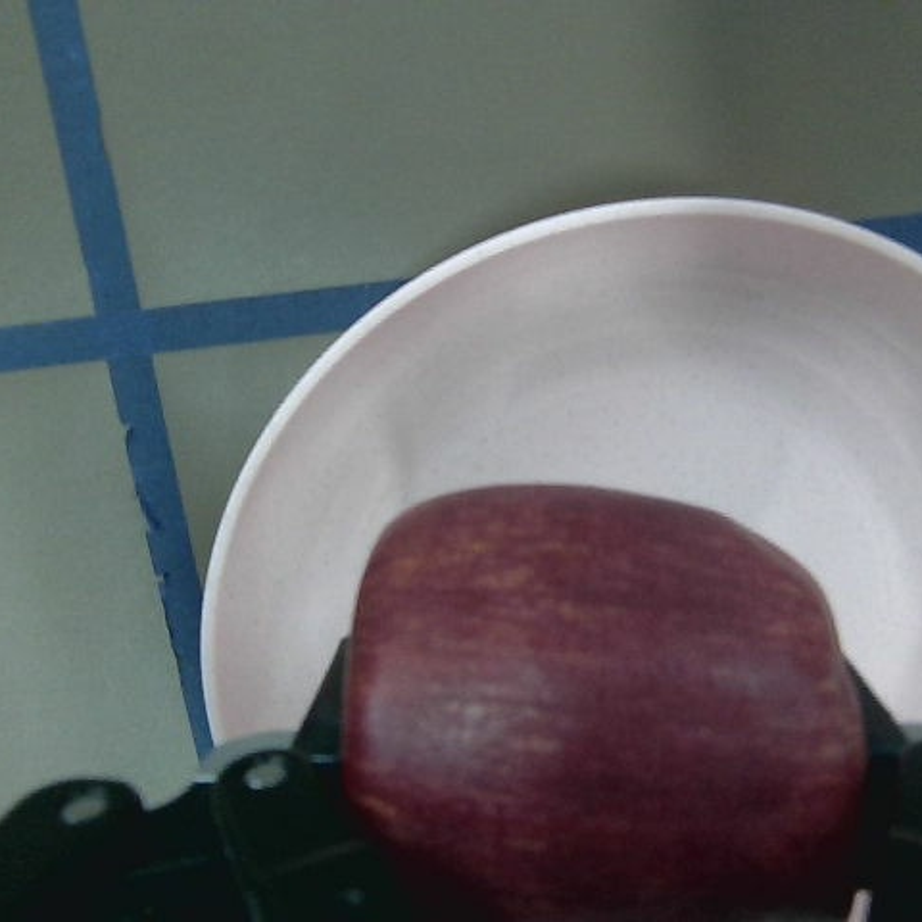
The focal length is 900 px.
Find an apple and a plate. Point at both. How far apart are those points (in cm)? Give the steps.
Apple: pixel (604, 719), depth ≈ 10.6 cm
Plate: pixel (757, 363), depth ≈ 20.0 cm
Offset in the image plane ≈ 6.7 cm
Depth offset = 20.0 - 10.6 = 9.4 cm
Distance = √(offset in the image plane² + depth offset²) = √(6.7² + 9.4²) = 11.5 cm
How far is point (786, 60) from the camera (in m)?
0.190
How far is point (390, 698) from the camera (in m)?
0.109
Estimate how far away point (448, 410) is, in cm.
19.9
